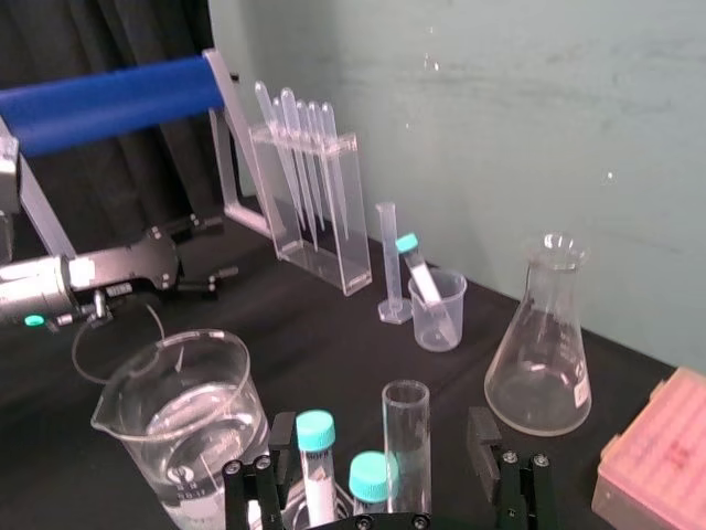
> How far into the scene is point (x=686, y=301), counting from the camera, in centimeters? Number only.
60
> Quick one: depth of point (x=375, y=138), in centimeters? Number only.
98
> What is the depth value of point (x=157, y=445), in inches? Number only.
10
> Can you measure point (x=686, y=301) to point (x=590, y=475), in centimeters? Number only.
42
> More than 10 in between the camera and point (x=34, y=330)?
yep
